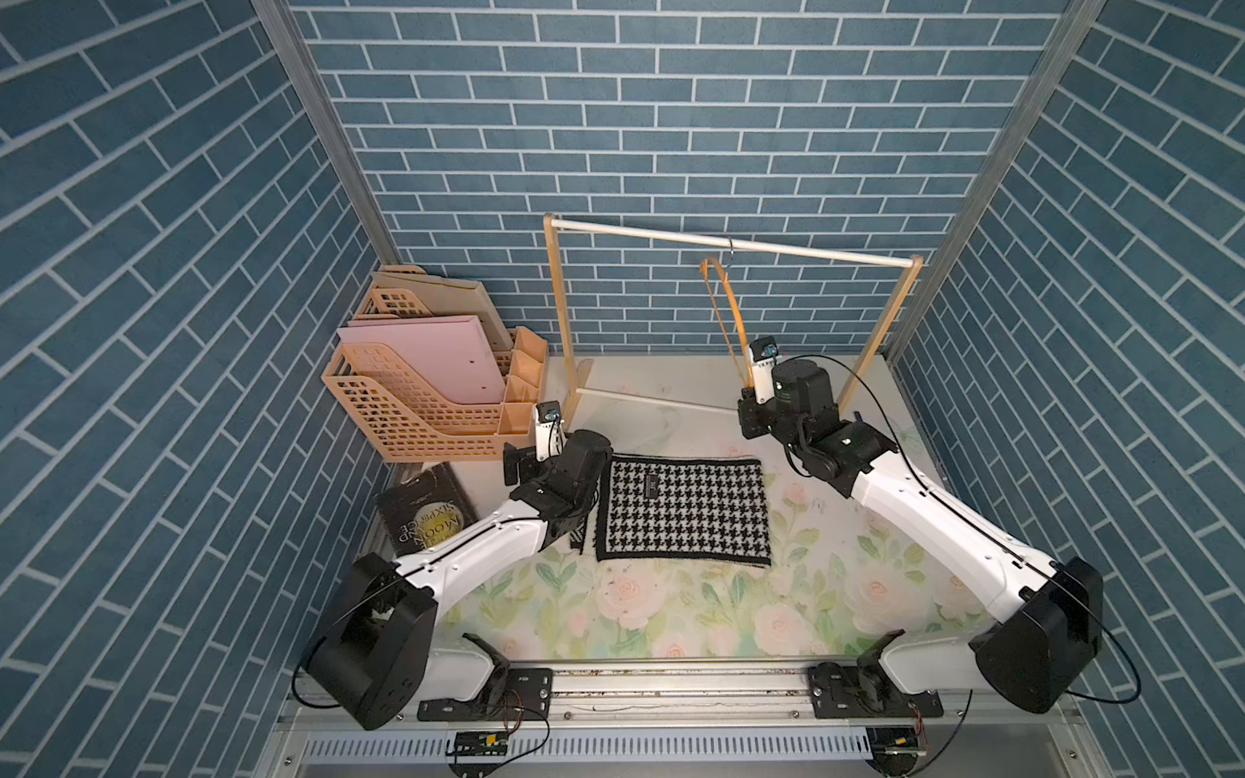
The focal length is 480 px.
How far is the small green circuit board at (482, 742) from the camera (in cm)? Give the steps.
Real span ≈ 8.2 cm
Opposite edges: (456, 742), (508, 742)
Span in the image = 508 - 456 = 52 px
Distance from the camera = focal length * real span / span in the image = 480 * 8.2 / 52 = 75.7 cm
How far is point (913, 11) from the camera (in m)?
0.722
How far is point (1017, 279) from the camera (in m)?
0.856
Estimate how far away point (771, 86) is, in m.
0.795
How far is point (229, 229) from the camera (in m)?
0.643
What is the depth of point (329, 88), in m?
0.797
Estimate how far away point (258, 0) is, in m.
0.687
